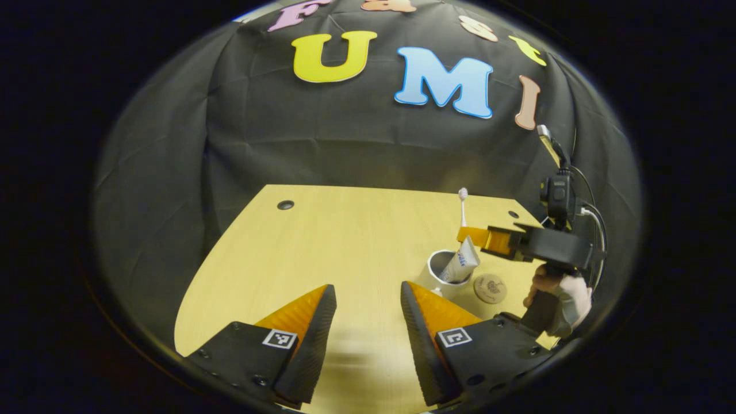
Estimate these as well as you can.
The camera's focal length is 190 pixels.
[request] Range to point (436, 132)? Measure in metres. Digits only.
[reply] 0.59
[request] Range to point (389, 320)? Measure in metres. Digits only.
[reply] 0.26
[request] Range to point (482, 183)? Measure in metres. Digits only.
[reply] 0.70
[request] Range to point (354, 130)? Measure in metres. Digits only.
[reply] 0.61
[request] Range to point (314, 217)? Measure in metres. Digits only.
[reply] 0.50
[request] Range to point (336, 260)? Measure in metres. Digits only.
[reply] 0.38
